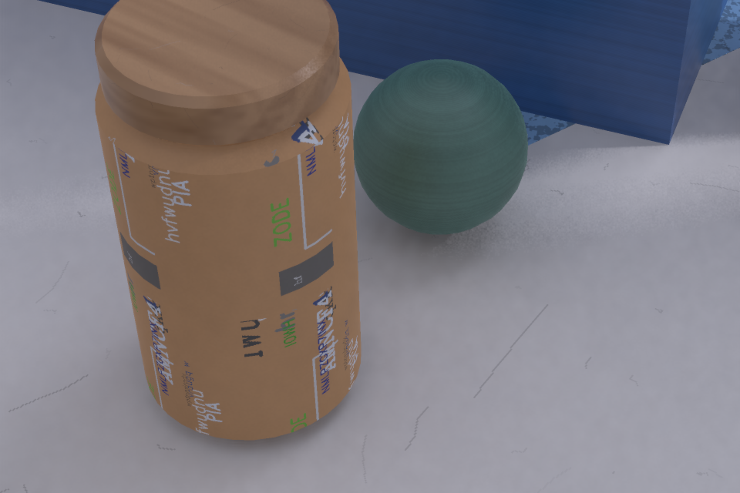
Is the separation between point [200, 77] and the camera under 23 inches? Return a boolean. true
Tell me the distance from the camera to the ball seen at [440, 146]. 17.7 inches
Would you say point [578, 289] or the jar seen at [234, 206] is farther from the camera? point [578, 289]
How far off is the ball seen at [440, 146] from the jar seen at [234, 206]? 4.3 inches
